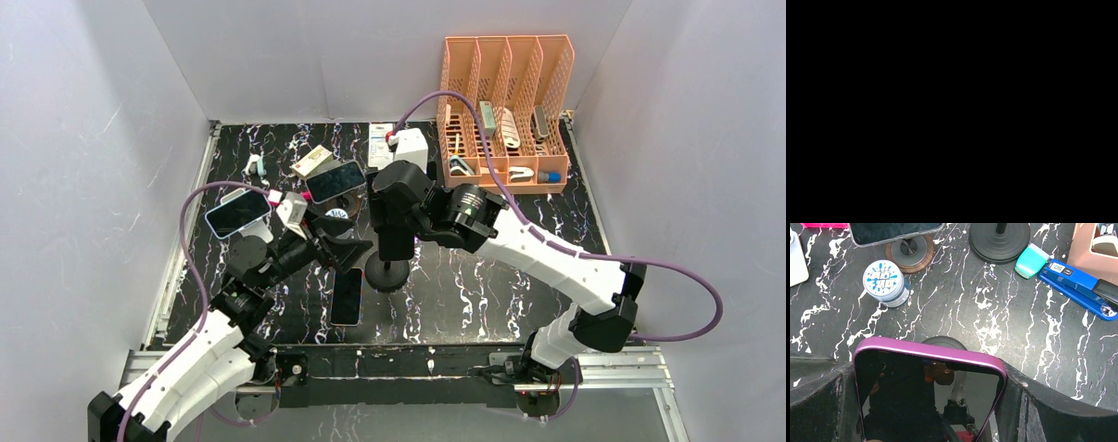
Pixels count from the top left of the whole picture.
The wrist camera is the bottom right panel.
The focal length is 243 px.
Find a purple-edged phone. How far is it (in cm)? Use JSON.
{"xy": [929, 406], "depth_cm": 12.2}
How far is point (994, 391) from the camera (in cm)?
11.4
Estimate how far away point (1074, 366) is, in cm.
41.7
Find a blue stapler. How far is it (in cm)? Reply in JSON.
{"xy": [1083, 290], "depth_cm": 39.5}
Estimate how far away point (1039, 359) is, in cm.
42.4
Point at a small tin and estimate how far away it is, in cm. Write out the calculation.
Location: (884, 281)
Endpoints: (870, 264), (902, 304)
Size in the image = √((902 - 870)² + (304 - 264)²) = 51 px
True size ≈ 8.6 cm
Distance from the camera = focal length × true size / size in the image = 243 × 8.6 / 51 = 41.0 cm
